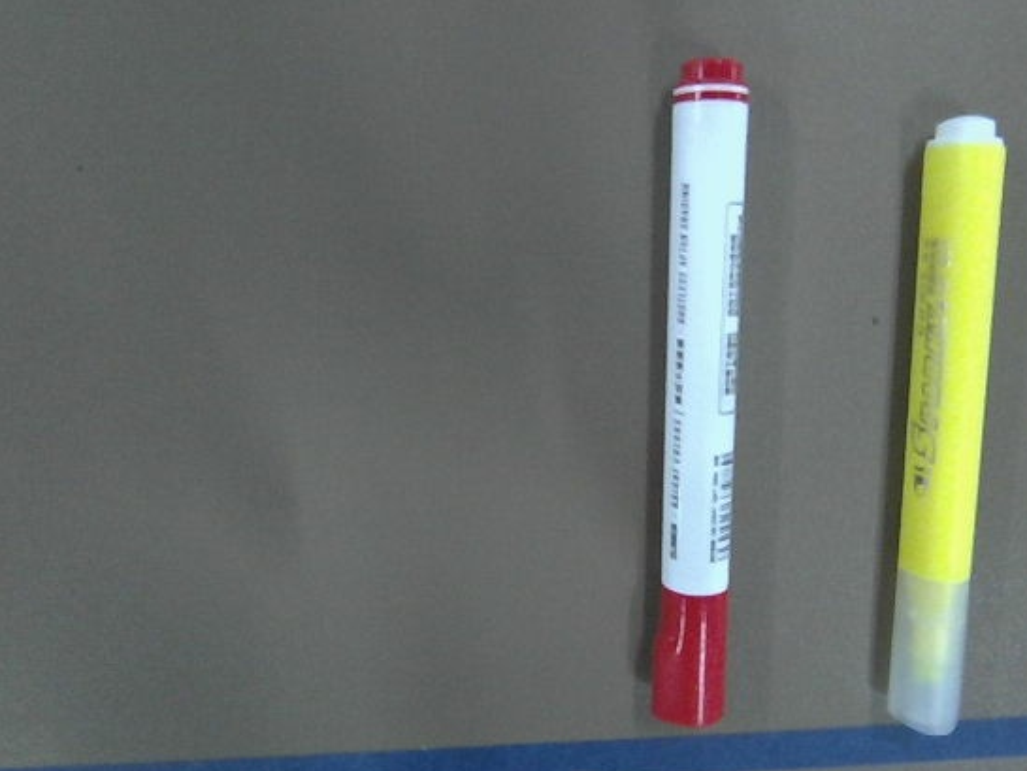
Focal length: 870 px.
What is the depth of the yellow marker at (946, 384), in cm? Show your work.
True size: about 13.3 cm
Endpoints: (918, 729), (968, 117)
Size in the image = sqrt((968 - 918)^2 + (729 - 117)^2) = 614 px
Distance = focal length * true size / size in the image = 870 * 13.3 / 614 = 18.8 cm
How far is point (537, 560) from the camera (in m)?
0.206
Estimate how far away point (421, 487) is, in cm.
20.4
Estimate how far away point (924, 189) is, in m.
0.186
